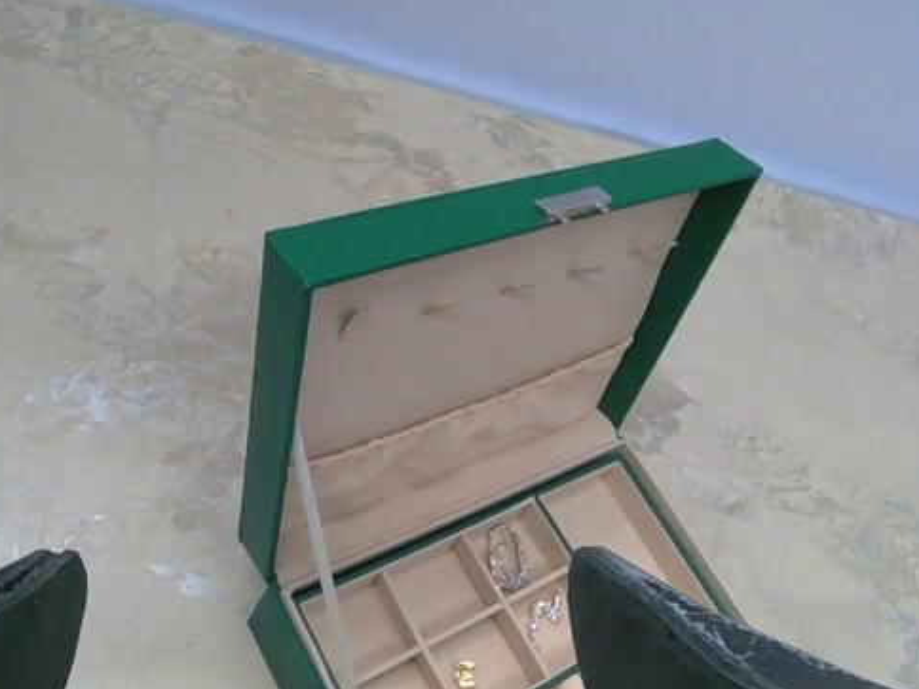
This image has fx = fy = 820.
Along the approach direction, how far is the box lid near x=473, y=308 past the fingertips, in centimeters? 18.3 cm.
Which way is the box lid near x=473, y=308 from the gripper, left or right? Right.
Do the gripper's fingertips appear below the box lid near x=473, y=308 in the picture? Yes.
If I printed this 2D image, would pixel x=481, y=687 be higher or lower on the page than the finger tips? Lower.
